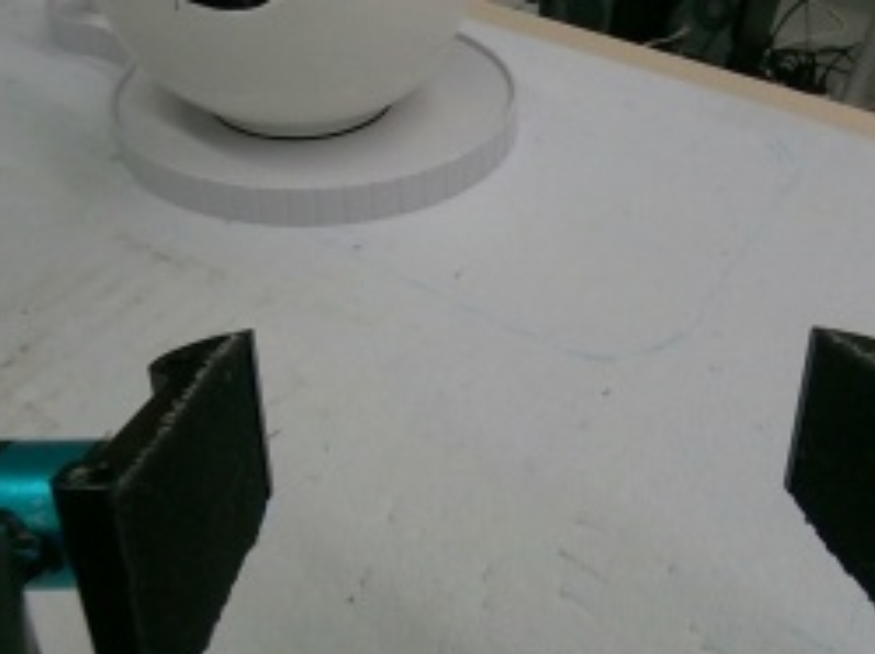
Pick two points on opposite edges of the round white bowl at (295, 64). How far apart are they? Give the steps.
Physical span: about 10.3 cm
Edge pixels: (141, 68), (435, 68)
Apparent span = 435 - 141 = 294 px
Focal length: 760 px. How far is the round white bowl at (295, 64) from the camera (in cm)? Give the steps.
Depth = focal length * physical span / apparent span = 760 * 10.3 / 294 = 26.6 cm
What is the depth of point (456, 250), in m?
0.264
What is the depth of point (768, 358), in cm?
23.0
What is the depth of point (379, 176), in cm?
27.2
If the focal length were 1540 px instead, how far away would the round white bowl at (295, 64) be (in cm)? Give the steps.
Depth = focal length * physical span / apparent span = 1540 * 10.3 / 294 = 54.0 cm
